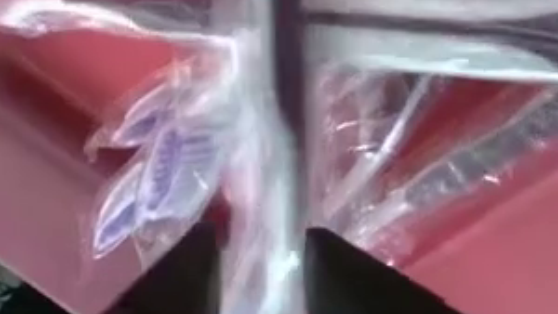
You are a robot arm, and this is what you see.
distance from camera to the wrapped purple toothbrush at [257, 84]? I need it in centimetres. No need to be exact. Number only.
12
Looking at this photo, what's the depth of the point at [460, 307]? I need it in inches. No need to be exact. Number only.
9
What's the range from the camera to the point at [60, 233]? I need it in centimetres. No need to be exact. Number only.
19
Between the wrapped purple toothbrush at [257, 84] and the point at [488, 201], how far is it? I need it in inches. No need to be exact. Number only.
4
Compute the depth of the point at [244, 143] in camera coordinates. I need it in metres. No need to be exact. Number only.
0.13
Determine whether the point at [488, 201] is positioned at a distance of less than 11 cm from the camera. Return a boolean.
false
